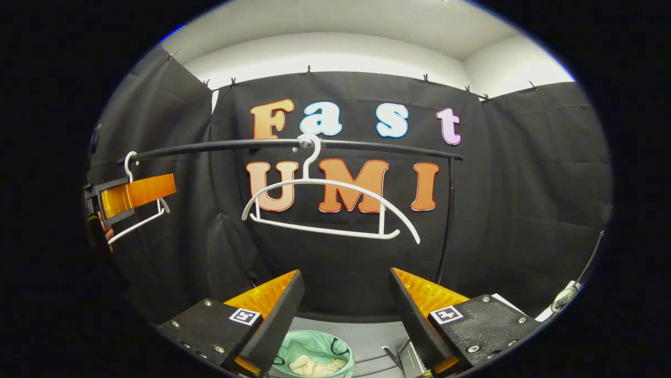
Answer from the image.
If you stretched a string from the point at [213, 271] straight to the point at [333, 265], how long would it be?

88.5 centimetres.

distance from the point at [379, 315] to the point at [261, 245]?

104.0 centimetres.

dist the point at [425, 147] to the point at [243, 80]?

137.1 centimetres.

